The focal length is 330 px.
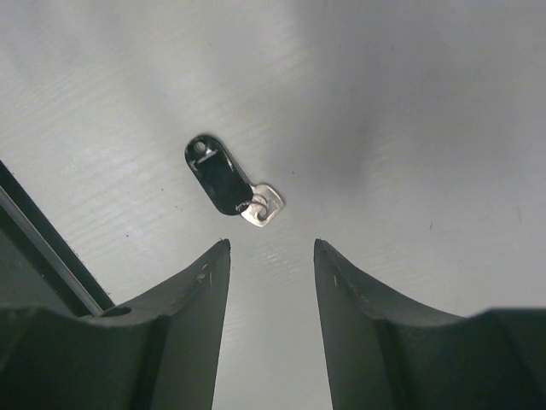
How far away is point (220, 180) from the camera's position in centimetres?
18.7

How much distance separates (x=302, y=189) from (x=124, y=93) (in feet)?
0.355

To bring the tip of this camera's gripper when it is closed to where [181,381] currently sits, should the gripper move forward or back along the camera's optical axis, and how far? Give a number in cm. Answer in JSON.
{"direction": "back", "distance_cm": 7.5}

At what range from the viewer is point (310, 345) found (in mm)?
236

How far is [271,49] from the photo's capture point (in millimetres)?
156

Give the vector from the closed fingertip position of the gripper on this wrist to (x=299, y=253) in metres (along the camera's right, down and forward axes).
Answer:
(0.017, 0.009, 0.054)

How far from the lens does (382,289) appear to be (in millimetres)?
92

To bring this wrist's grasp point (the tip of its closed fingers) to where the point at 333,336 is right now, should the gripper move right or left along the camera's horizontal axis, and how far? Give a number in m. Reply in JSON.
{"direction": "right", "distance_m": 0.020}

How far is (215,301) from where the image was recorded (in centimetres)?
11.3

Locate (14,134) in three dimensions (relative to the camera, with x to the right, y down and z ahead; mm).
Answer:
(-155, -45, 196)

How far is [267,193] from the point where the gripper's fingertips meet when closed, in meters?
0.048

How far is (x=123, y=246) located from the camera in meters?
0.222

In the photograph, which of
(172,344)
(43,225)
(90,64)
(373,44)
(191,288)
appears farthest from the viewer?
(43,225)

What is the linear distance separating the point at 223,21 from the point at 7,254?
22.3 centimetres

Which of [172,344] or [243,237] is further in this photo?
[243,237]

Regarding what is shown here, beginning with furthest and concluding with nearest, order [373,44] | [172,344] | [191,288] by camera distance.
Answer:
[373,44], [191,288], [172,344]

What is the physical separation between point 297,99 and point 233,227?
84mm

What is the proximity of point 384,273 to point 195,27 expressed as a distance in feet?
0.553

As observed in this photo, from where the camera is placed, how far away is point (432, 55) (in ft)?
0.485

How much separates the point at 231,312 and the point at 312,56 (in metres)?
0.170

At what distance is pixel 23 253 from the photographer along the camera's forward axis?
23.6 centimetres

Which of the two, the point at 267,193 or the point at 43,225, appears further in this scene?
the point at 43,225

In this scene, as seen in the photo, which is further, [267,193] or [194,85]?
[267,193]

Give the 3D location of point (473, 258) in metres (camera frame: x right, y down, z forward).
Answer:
(0.114, 0.028, 0.188)

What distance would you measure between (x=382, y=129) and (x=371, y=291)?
0.334 feet

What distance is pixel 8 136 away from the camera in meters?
0.197

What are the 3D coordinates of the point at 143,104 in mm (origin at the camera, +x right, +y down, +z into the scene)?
(-69, -56, 177)
